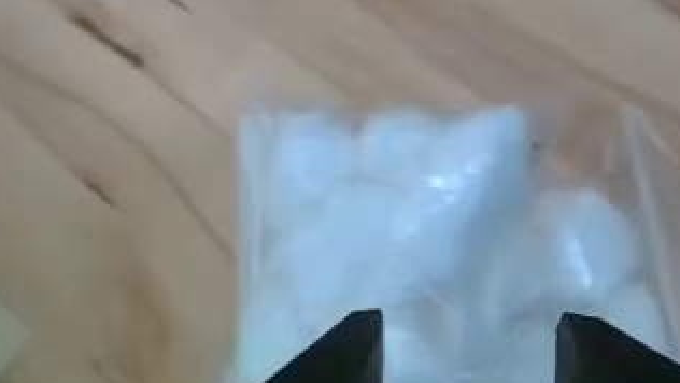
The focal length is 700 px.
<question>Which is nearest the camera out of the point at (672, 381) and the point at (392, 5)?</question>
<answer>Going with the point at (672, 381).</answer>
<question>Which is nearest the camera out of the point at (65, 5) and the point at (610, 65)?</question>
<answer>Going with the point at (610, 65).</answer>
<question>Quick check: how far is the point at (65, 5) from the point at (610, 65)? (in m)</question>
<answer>It's about 0.157 meters.</answer>
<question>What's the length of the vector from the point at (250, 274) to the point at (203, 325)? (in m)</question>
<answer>About 0.020 meters.</answer>
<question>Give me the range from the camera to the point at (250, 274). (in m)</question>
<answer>About 0.192 meters from the camera.</answer>
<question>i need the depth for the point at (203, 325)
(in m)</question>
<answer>0.196 meters or so.</answer>
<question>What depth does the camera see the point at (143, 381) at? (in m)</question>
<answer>Around 0.199 meters.</answer>
